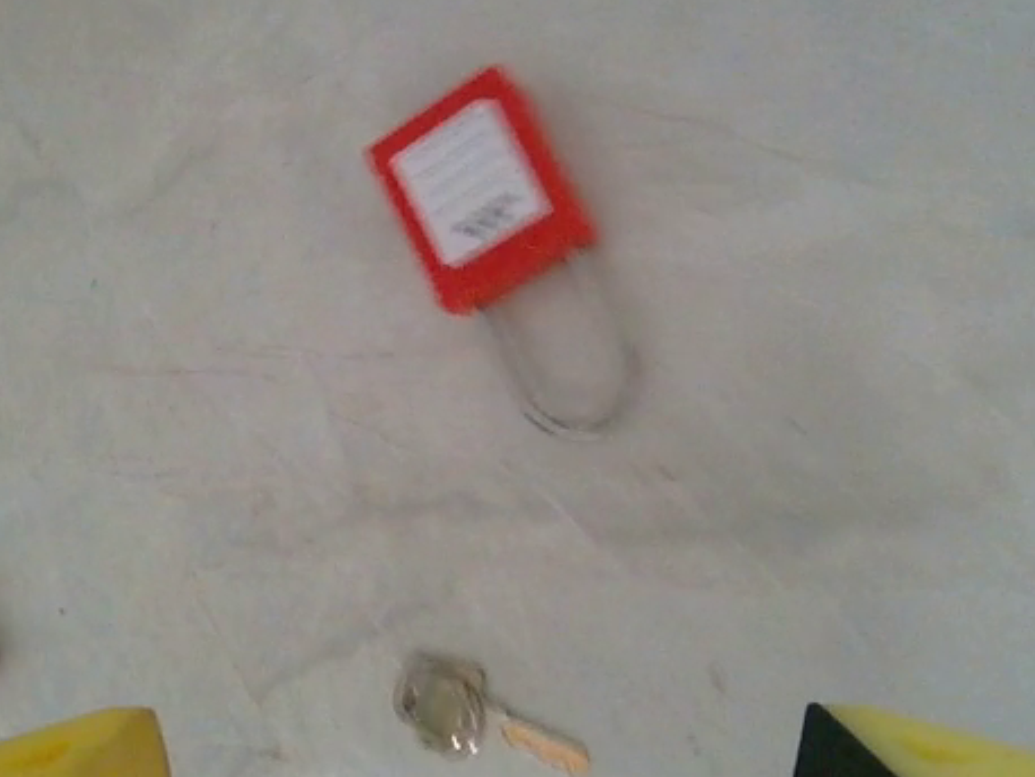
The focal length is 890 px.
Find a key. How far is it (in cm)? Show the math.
Location: (484, 714)
Edges: (400, 680), (582, 771)
Size in the image = sqrt((582 - 400)^2 + (771 - 680)^2) = 203 px
Physical size ≈ 5.3 cm
Depth = focal length * physical size / size in the image = 890 * 5.3 / 203 = 23.2 cm
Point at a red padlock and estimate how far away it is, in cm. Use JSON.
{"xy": [484, 190], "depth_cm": 20.1}
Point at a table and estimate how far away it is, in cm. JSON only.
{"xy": [932, 326], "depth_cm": 19.0}
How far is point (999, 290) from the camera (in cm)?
18.5
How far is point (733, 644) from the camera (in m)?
0.209
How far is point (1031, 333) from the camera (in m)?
0.184
